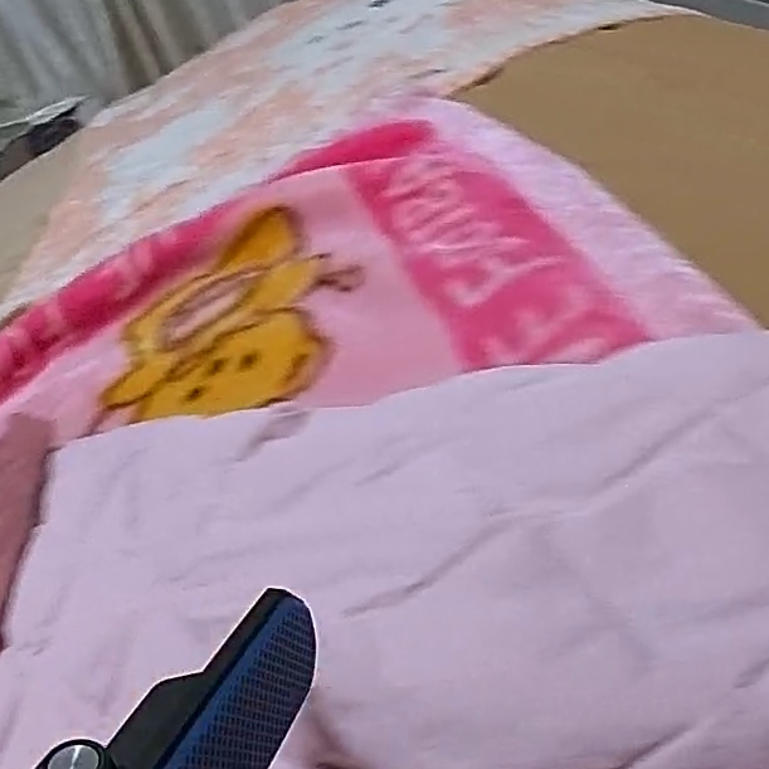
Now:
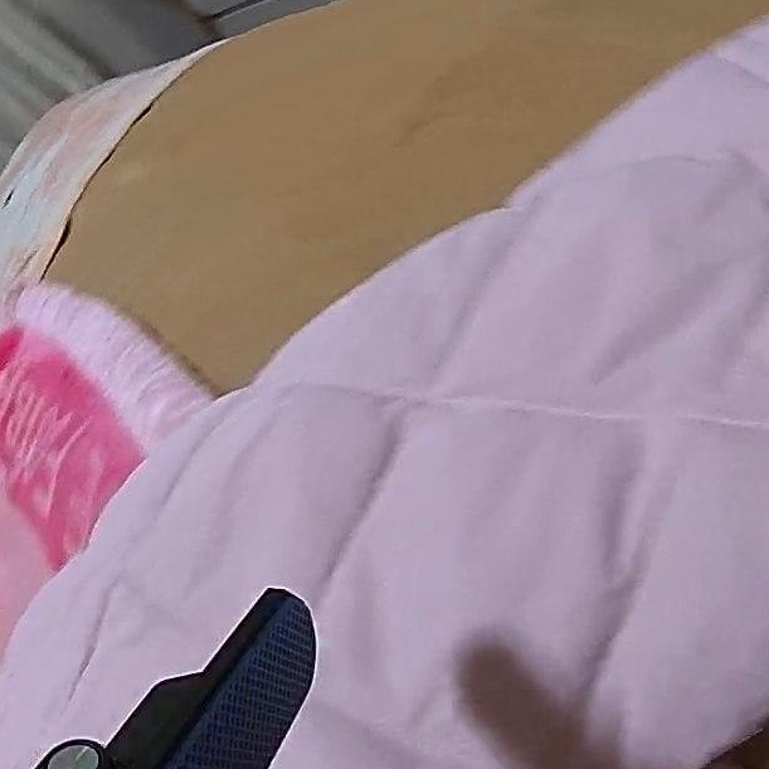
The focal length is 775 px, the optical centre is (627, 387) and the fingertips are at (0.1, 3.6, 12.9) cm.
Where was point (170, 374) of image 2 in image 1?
[698, 277]
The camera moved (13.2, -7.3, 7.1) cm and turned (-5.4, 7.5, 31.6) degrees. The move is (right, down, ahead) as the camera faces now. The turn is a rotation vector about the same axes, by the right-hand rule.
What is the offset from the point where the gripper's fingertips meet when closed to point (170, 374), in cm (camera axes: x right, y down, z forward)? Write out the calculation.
Same point in image 1: (698, 277)
Lens distortion: too large to triangulate
Depth by eye ≈ 26.7 cm
Right of the camera ≈ -18.0 cm
Down from the camera ≈ -0.5 cm
Offset = (right, down, depth) − fingertips = (-18.0, -0.5, 26.7) − (0.1, 3.6, 12.9) = (-18.1, -4.1, 13.8) cm
Between the fingers? no
